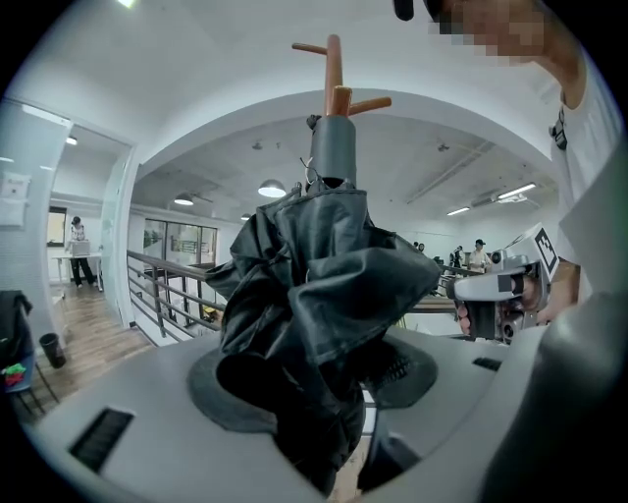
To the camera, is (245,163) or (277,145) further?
(245,163)

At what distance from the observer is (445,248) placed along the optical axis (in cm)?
489.4

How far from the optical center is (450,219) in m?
4.80

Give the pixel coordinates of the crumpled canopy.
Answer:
(314, 306)

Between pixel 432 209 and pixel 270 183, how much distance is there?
20.379ft

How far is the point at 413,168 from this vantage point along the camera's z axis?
10.474ft

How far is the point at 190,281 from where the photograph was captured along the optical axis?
550.5 centimetres

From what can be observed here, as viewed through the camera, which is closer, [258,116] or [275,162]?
[258,116]

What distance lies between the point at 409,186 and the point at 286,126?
408.8cm

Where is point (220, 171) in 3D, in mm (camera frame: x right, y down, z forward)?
(-2781, -2329, 3676)

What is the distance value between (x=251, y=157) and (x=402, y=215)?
5.68m

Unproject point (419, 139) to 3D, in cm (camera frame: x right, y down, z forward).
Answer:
(204.0, -215.0, 211.5)

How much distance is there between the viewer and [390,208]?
5.48m

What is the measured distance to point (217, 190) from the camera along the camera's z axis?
4.55 m

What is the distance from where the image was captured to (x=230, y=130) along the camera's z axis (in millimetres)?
1004

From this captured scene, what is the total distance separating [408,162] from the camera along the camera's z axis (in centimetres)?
298.5

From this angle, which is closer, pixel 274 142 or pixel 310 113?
pixel 310 113

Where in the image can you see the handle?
(334, 148)

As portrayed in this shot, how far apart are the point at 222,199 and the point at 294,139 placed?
365.5 centimetres
